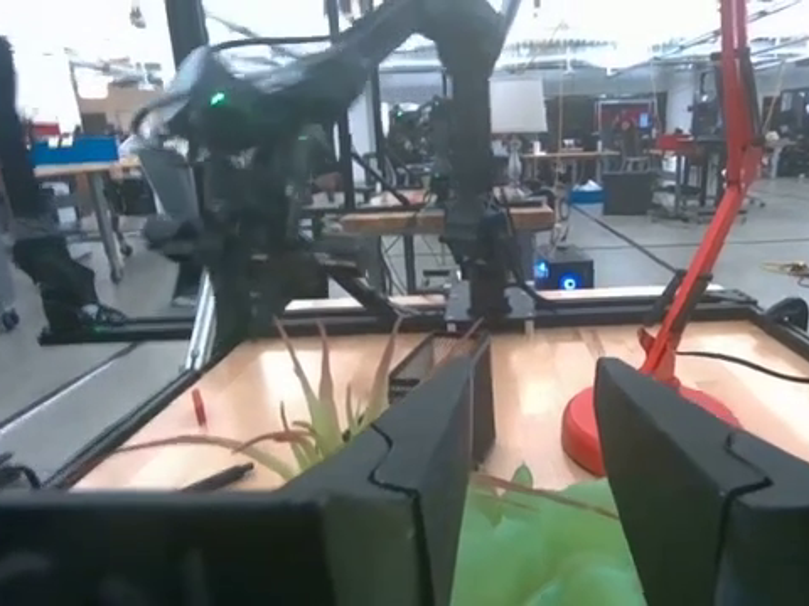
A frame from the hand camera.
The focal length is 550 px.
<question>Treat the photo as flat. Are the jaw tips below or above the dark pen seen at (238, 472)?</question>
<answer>Above.</answer>
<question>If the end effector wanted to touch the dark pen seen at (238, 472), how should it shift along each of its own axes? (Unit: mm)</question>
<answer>Left by 213 mm, down by 230 mm and forward by 270 mm.</answer>
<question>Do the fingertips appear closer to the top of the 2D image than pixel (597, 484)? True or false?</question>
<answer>True.</answer>
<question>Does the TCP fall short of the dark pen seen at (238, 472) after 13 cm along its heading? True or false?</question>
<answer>True.</answer>
